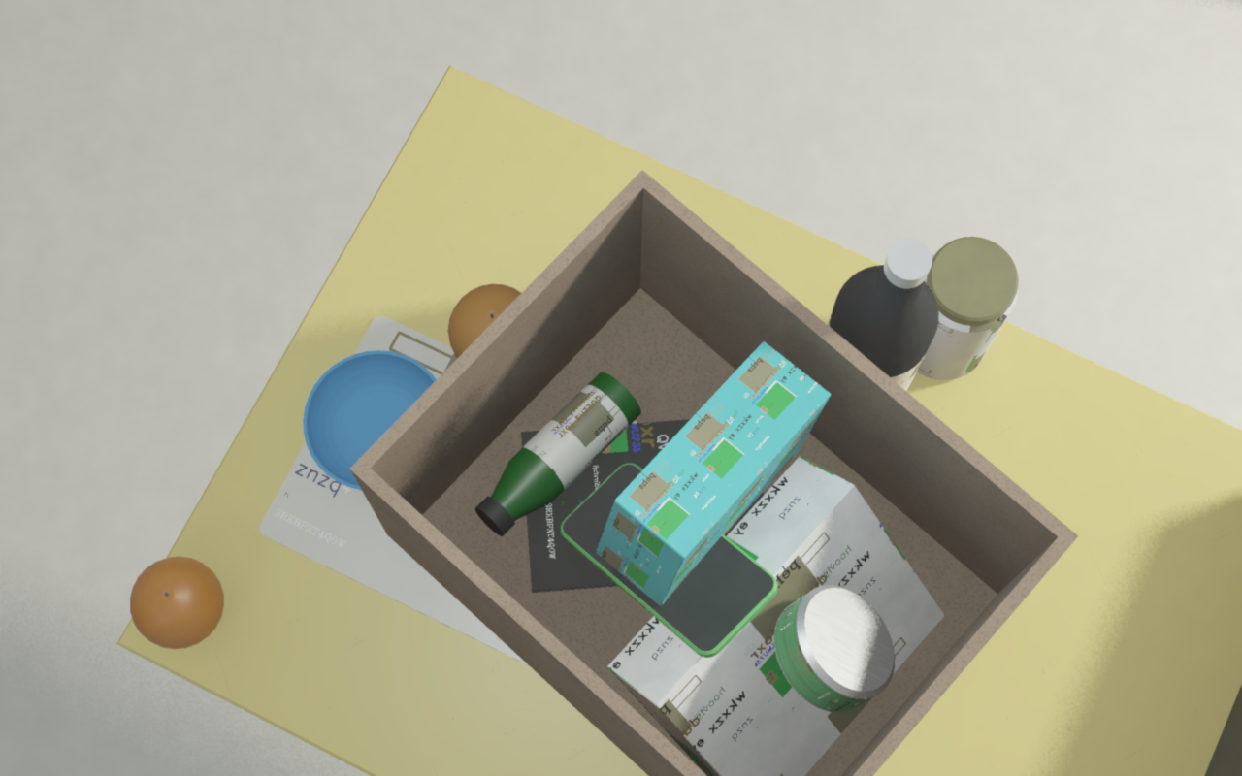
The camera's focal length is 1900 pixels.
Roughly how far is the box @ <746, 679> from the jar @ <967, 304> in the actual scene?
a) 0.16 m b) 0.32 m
b
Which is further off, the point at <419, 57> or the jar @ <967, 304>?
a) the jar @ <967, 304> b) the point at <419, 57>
b
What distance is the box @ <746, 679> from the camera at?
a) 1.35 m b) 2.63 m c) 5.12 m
a
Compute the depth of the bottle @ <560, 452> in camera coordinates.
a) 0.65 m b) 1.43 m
b
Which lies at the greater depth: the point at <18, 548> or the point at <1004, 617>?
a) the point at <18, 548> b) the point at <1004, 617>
a
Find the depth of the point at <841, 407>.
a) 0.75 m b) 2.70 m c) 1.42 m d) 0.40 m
c
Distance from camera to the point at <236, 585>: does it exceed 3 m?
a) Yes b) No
b
